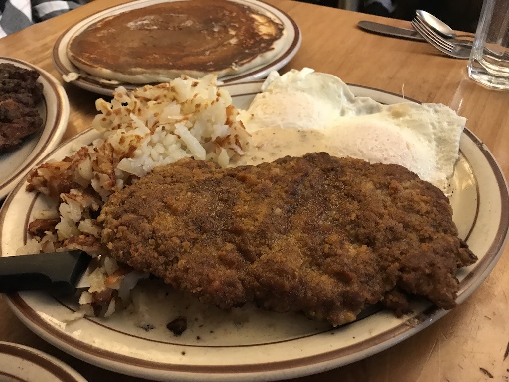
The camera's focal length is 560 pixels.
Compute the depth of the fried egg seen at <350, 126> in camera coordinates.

approximately 0.433 m

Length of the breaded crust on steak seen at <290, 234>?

approximately 0.223 m

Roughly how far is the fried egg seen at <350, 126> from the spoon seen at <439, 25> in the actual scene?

approximately 0.226 m

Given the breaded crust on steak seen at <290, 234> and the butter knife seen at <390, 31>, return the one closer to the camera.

the breaded crust on steak

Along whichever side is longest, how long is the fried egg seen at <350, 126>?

approximately 0.168 m

